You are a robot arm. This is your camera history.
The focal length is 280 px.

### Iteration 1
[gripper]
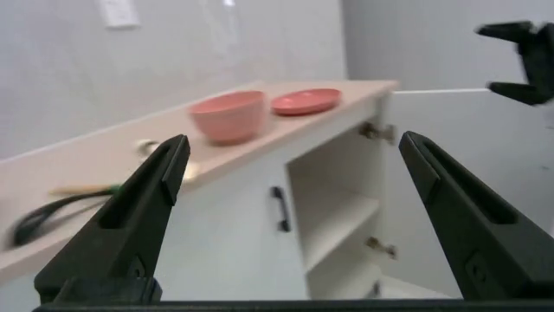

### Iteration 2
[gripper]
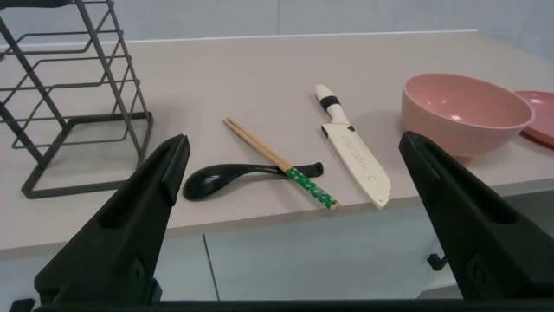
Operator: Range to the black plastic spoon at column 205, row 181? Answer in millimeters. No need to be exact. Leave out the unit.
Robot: 311
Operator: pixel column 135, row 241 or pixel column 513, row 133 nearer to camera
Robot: pixel column 135, row 241
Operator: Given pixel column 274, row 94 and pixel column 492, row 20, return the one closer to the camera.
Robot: pixel column 274, row 94
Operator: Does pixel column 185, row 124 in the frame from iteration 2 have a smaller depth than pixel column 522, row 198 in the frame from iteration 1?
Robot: Yes.
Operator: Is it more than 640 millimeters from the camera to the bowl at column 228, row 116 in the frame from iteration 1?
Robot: No.
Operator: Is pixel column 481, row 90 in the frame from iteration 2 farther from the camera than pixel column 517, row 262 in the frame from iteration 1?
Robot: Yes.
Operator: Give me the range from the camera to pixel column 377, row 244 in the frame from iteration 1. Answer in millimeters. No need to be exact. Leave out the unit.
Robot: 965
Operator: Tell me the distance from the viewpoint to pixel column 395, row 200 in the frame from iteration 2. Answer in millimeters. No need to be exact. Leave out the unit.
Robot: 320
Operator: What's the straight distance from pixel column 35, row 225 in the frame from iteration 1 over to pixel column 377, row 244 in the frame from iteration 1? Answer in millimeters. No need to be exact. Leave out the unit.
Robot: 910
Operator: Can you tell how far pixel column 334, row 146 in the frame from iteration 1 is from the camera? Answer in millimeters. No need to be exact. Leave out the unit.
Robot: 926
